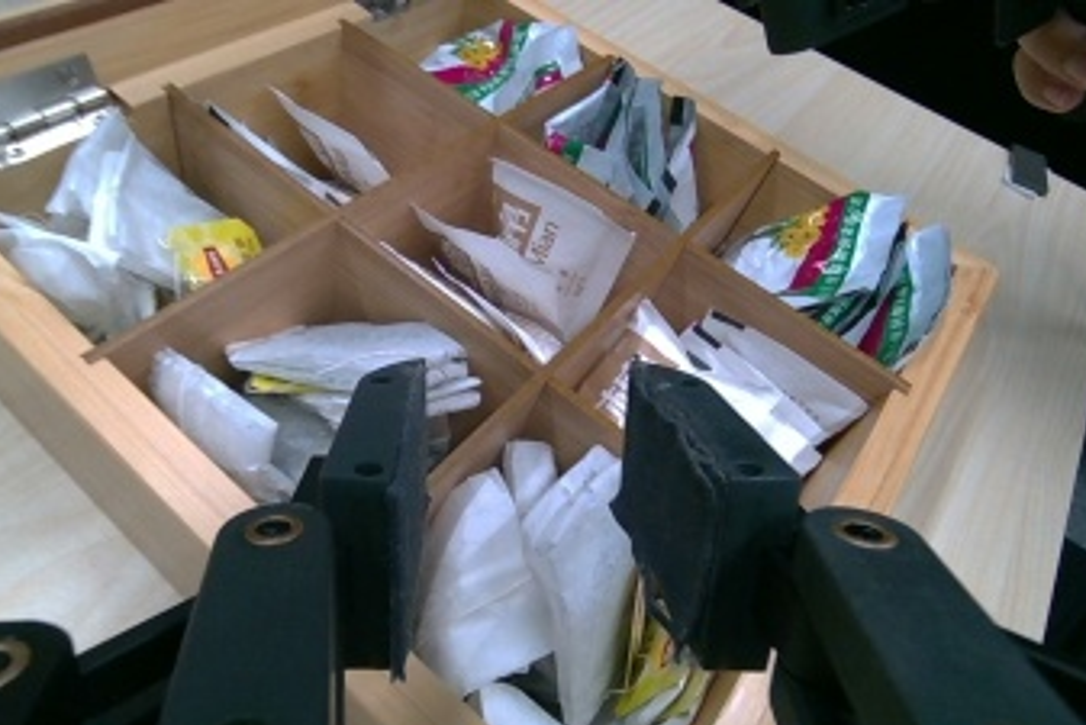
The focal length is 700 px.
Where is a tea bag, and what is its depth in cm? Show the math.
Location: (481, 620)
Edges: (443, 506), (496, 678)
Size in the image = sqrt((496 - 443)^2 + (678 - 506)^2) = 180 px
Actual size ≈ 3.6 cm
Depth = focal length * actual size / size in the image = 700 * 3.6 / 180 = 14.0 cm
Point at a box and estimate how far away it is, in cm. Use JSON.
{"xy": [339, 56], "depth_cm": 24.3}
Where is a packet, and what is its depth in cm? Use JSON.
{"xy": [510, 56], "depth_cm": 27.0}
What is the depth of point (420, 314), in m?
0.18
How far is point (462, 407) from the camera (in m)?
0.17
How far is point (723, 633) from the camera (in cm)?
7.9
